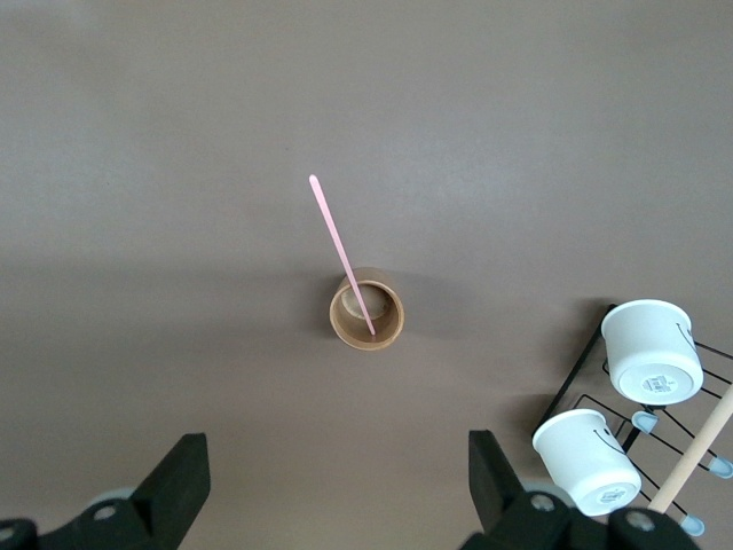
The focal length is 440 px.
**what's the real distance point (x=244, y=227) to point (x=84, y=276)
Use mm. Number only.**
237

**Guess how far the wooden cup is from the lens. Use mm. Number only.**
580

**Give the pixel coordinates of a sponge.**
Not in the image.

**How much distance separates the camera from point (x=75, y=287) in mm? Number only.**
611

